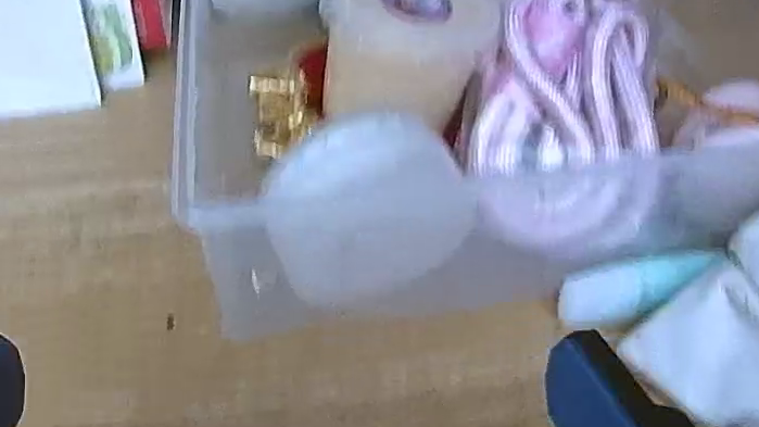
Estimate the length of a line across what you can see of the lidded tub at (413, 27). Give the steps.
Real span ≈ 6.0 cm
Edge pixels: (325, 27), (490, 51)
Apparent span = √((490 - 325)² + (51 - 27)²) = 167 px
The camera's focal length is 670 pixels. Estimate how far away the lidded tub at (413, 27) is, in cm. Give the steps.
Distance from the camera = focal length × real span / apparent span = 670 × 6.0 / 167 = 24.1 cm
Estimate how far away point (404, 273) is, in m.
0.202
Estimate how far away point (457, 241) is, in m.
0.191
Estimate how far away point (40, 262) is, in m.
0.246
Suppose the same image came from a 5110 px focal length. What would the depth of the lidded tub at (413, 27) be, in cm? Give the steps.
Distance from the camera = focal length × real span / apparent span = 5110 × 6.0 / 167 = 183.6 cm
